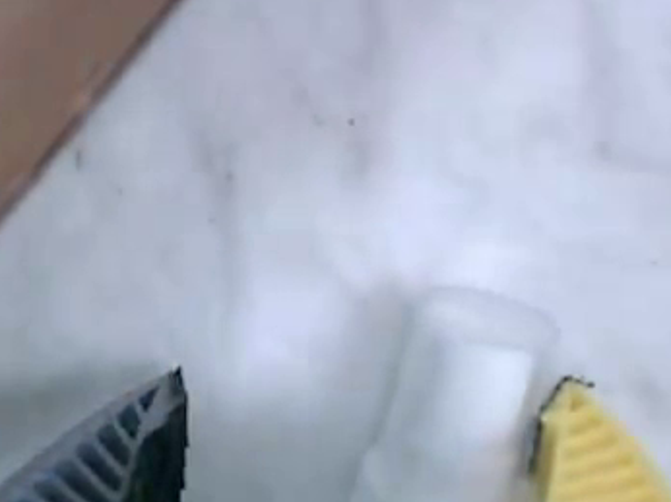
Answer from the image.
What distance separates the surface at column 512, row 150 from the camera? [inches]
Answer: 4.7 inches
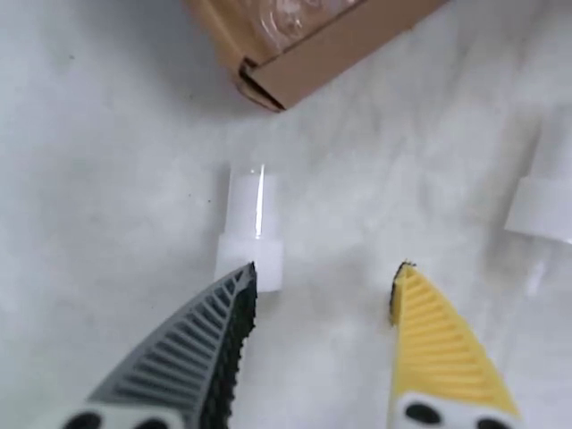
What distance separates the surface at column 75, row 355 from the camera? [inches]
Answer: 7.2 inches
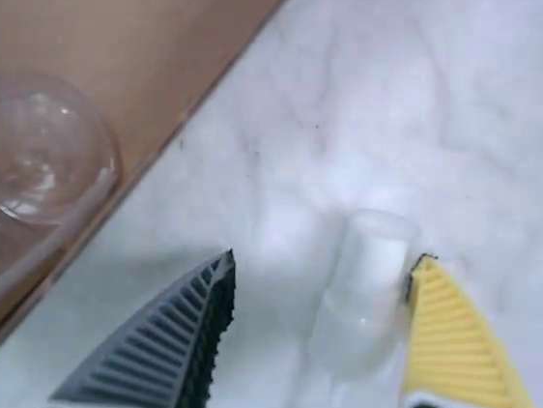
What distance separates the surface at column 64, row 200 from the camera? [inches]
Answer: 4.9 inches
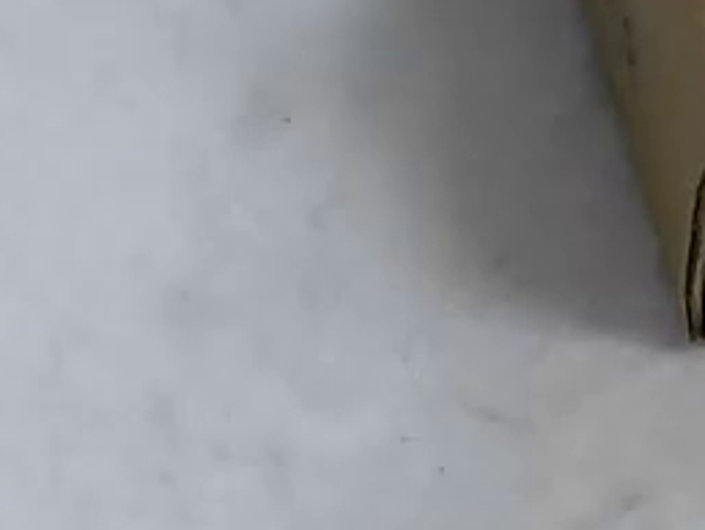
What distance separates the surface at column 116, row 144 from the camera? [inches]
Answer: 9.9 inches
